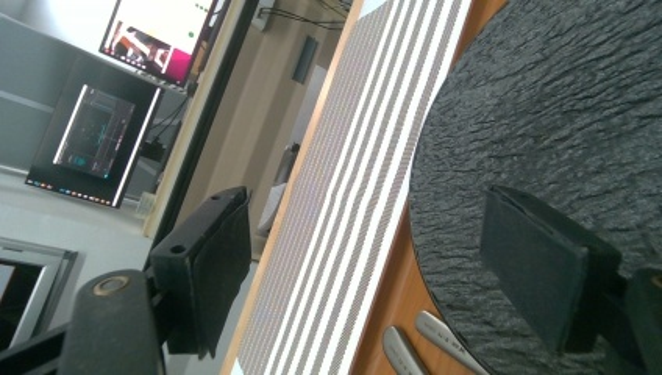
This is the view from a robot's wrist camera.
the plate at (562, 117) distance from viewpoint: 153mm.
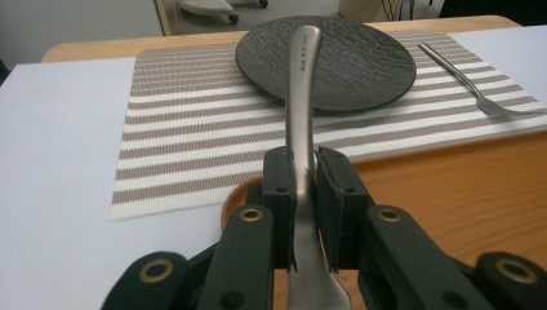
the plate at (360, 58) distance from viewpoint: 348mm.
